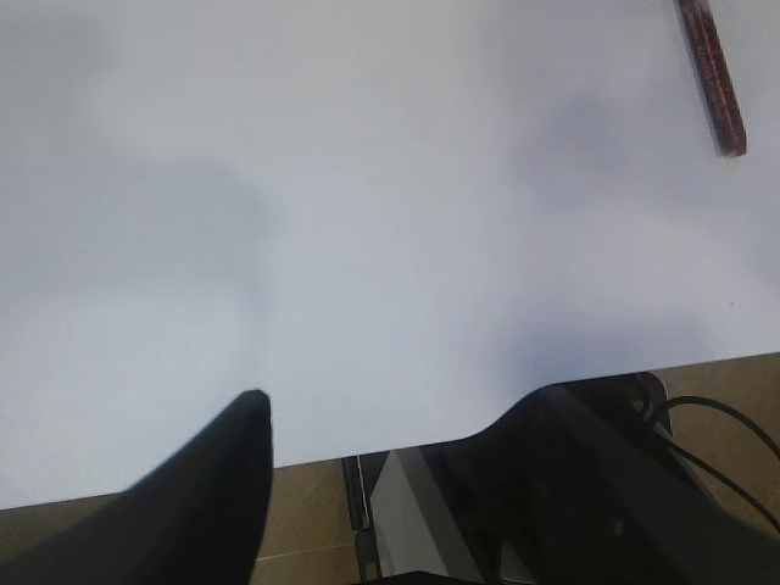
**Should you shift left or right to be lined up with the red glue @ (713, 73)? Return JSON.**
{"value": "right"}

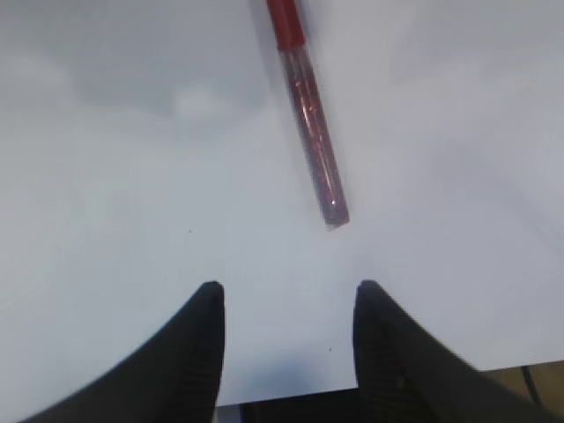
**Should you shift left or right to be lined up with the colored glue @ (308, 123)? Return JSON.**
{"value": "right"}

